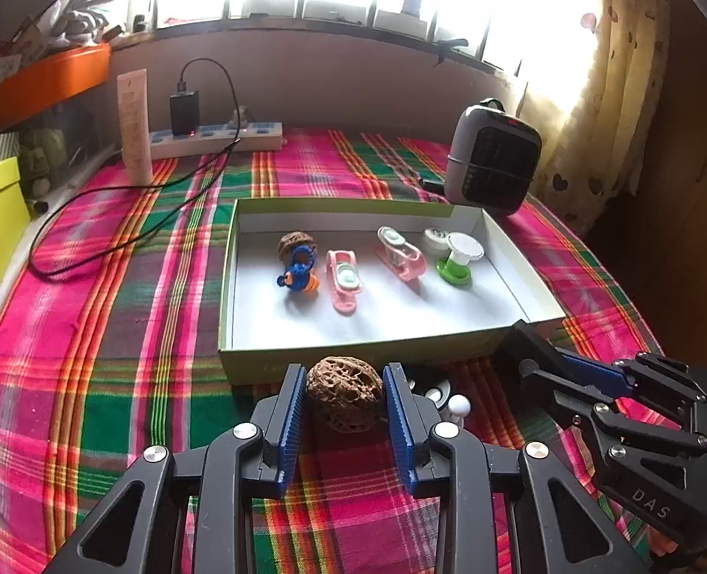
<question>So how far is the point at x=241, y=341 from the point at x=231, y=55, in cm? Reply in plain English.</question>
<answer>My estimate is 52.9 centimeters.</answer>
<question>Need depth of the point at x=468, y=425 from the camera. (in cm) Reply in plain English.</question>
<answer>I'd estimate 16.3 centimeters.</answer>
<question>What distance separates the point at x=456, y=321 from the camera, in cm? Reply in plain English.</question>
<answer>Close to 22.1 centimeters.</answer>
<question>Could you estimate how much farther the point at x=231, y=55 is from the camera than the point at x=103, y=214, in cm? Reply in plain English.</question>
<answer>Around 15.4 centimeters, I think.</answer>
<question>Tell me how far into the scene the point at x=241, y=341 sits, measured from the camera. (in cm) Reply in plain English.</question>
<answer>It's 17.6 centimeters away.</answer>
